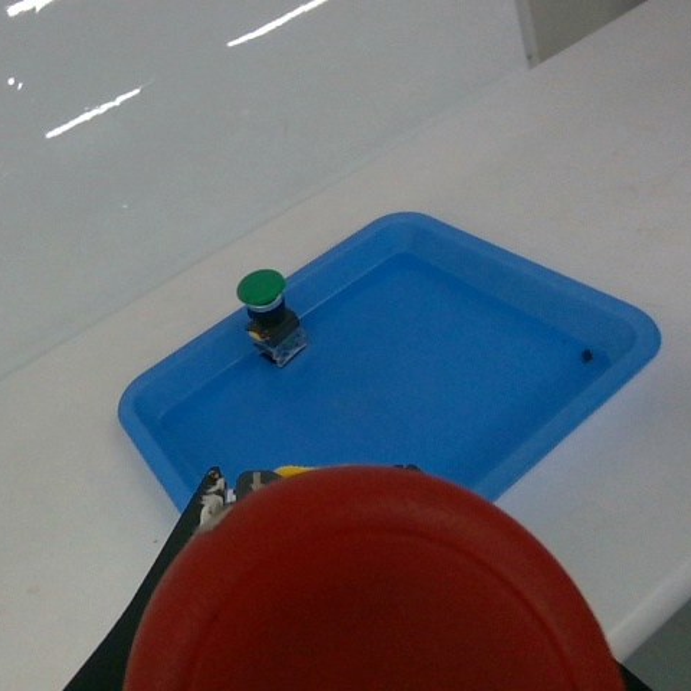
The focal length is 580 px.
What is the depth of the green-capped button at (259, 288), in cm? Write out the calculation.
Actual size ≈ 3.7 cm
Opposite edges: (239, 299), (283, 277)
Size in the image = sqrt((283 - 239)^2 + (299 - 277)^2) = 49 px
Depth = focal length * actual size / size in the image = 580 * 3.7 / 49 = 43.8 cm
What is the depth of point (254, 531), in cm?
7.1
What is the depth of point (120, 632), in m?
0.075
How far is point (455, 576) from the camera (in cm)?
7.1
